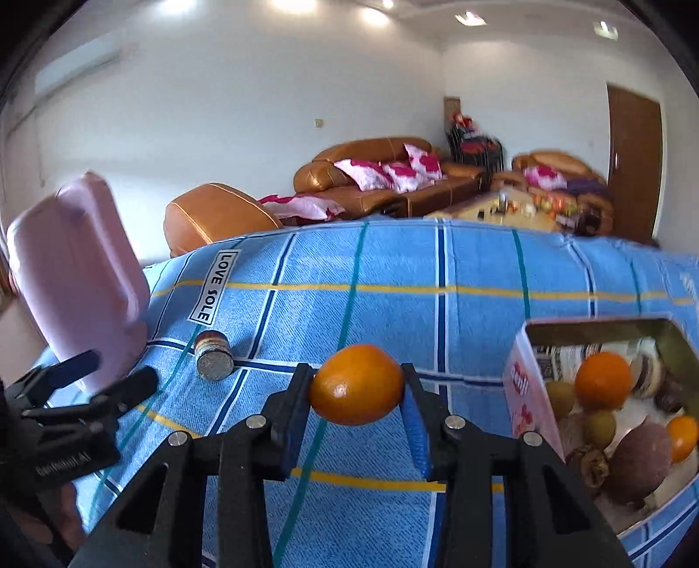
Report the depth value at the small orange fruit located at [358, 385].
The depth is 9.7 centimetres.
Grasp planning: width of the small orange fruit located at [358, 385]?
Something like 3.3 centimetres.
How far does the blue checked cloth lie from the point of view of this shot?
21.6 centimetres from the camera.
